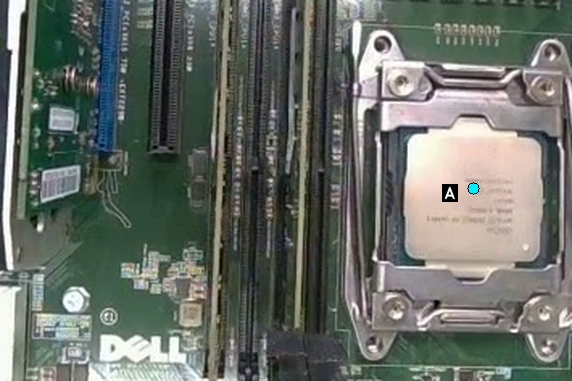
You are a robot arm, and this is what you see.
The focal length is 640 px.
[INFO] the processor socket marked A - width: 4.4 centimeters
